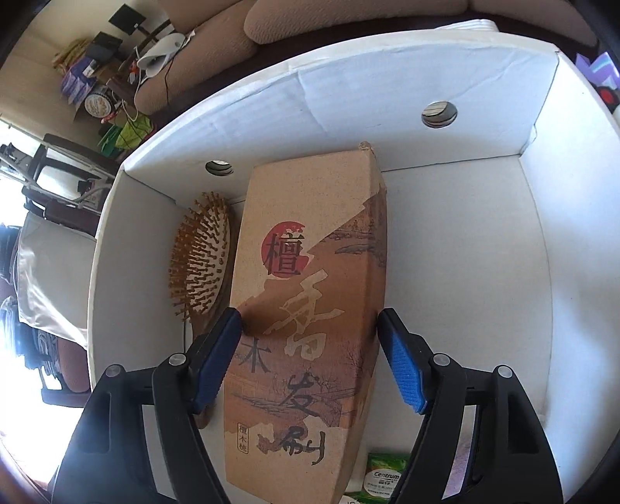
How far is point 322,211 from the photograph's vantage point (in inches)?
4.40

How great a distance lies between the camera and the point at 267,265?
116mm

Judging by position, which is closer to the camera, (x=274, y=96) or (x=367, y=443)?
(x=274, y=96)

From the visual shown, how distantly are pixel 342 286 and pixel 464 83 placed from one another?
4.38 inches

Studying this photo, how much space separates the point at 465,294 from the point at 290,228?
104 millimetres

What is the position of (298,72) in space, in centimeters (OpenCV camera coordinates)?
(-0.4, -7.4, 7.9)

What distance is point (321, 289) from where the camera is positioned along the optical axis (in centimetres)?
10.4

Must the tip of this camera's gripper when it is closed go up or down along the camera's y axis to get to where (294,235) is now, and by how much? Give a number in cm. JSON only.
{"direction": "up", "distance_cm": 4.4}

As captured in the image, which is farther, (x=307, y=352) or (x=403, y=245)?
(x=403, y=245)

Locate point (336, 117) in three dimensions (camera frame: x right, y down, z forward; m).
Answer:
(0.014, -0.067, 0.105)

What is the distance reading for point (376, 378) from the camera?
0.405 feet

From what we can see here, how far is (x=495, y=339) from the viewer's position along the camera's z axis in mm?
99

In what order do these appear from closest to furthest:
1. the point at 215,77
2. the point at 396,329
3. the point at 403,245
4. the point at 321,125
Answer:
the point at 396,329
the point at 321,125
the point at 403,245
the point at 215,77

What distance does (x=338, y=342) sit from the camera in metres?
0.095

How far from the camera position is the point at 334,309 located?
99 millimetres

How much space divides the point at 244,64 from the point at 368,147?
74.5 cm

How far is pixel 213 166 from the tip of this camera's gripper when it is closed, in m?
0.114

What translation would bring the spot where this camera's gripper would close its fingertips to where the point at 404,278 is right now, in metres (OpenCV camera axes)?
(0.055, -0.021, 0.001)

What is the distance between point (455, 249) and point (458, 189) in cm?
3.9

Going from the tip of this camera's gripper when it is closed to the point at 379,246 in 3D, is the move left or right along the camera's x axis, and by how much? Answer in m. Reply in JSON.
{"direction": "right", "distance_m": 0.034}

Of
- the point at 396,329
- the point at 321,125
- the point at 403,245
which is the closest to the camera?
the point at 396,329

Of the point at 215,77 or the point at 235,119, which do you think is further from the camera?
the point at 215,77

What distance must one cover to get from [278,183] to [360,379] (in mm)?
105

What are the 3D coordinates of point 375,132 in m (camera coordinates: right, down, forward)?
(0.036, -0.064, 0.114)

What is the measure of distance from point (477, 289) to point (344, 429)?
10.2 cm

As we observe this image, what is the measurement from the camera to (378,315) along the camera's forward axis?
10.8 cm

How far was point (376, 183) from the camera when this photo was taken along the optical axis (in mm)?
114
